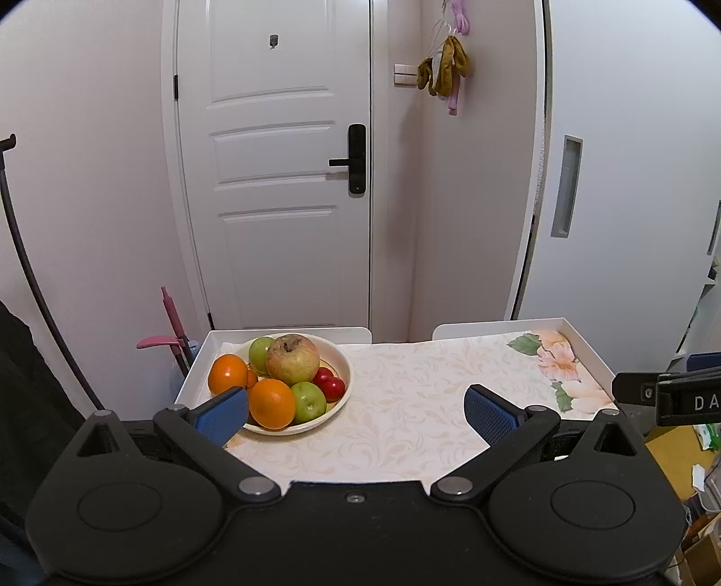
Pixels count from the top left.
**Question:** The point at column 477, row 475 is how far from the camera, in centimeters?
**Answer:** That's 6.4 centimeters.

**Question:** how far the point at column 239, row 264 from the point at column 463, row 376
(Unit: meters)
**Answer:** Roughly 1.161 meters.

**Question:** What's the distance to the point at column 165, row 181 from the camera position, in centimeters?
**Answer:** Roughly 111.6 centimeters.

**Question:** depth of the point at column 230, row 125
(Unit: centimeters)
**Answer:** 108.8 centimeters from the camera.

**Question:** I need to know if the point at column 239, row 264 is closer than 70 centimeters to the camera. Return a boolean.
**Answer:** False

